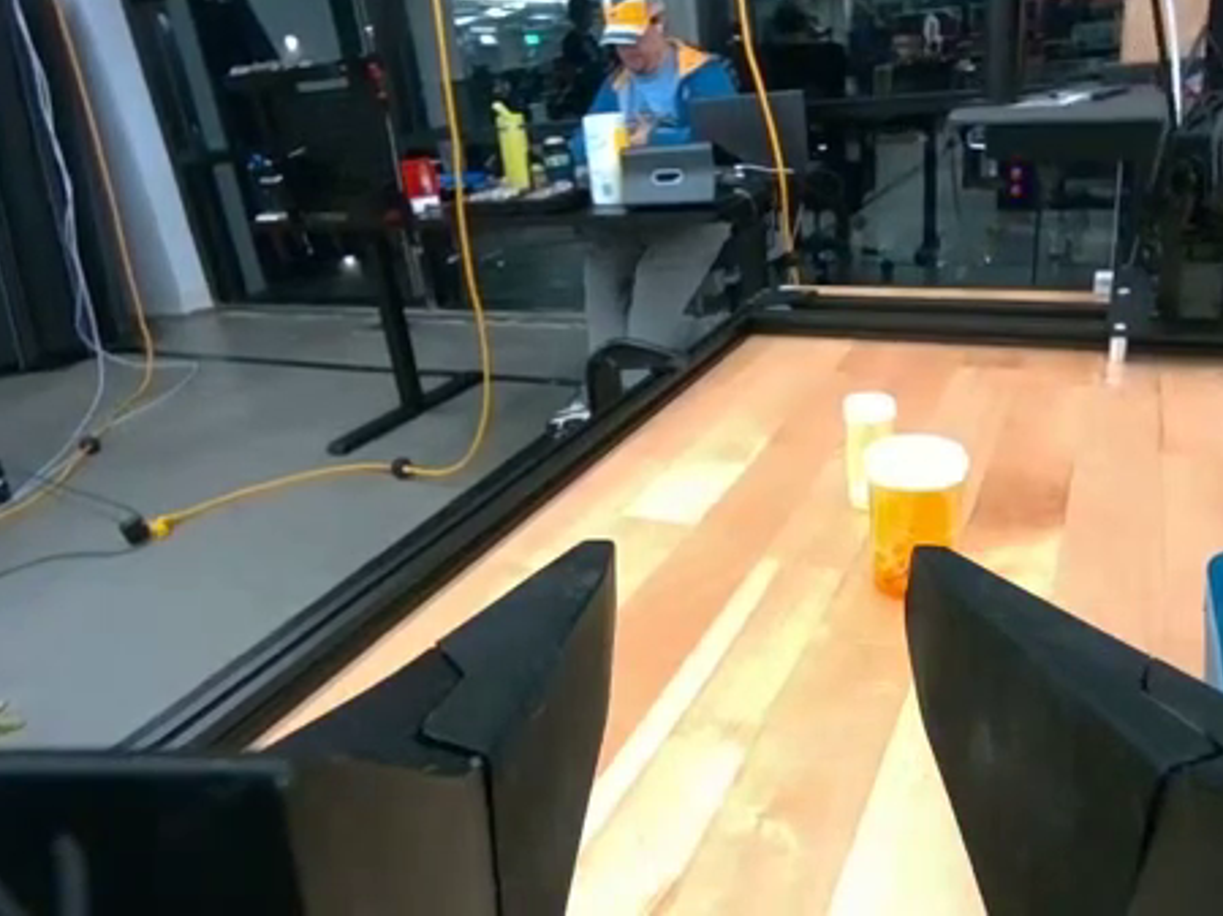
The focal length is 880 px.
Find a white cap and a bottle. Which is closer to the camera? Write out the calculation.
White cap: at (917, 463), depth: about 39.0 cm
Bottle: at (512, 131), depth: about 240.2 cm
Depths: 39.0 < 240.2
Answer: white cap
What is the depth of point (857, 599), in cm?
40.9
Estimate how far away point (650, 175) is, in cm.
219.1
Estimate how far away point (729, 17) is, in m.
2.96
